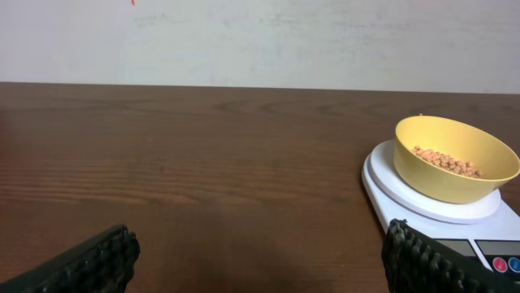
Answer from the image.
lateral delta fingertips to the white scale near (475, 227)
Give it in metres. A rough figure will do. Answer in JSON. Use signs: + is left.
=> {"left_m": -0.22}
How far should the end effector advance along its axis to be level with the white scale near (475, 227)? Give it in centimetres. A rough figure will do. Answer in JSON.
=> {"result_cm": 14}
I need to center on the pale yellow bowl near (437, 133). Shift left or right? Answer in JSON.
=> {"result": "right"}
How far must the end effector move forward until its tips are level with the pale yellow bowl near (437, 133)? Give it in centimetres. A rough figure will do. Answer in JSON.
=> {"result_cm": 24}
